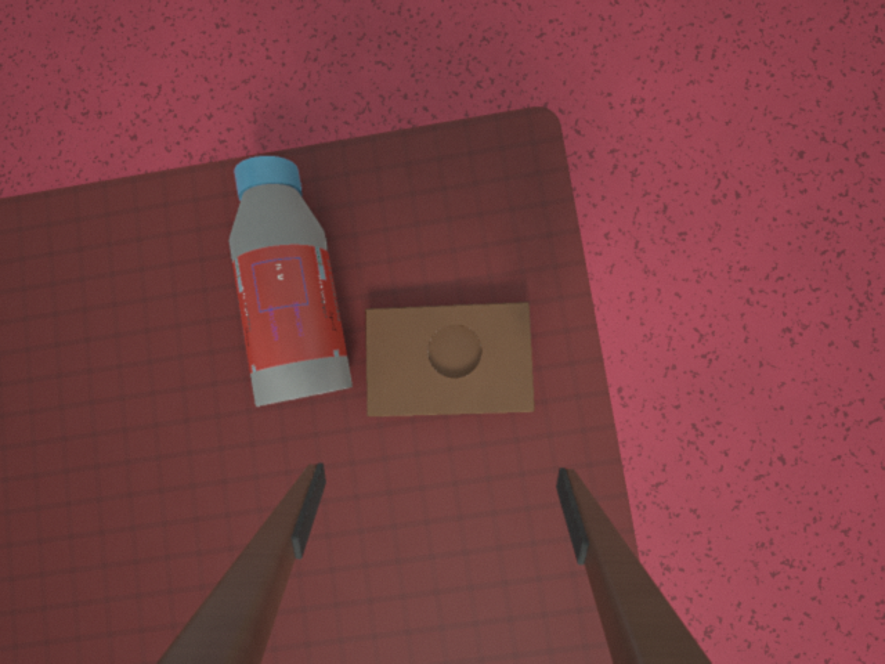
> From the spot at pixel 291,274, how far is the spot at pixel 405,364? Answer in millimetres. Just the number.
69
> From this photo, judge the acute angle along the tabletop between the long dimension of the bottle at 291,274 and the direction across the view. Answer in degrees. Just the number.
79
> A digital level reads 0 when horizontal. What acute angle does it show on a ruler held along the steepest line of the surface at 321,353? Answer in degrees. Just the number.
47
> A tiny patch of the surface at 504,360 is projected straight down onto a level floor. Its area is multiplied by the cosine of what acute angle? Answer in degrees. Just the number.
0
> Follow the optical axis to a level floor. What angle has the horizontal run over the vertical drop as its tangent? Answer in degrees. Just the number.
6
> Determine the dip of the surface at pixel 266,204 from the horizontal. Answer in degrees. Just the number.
25
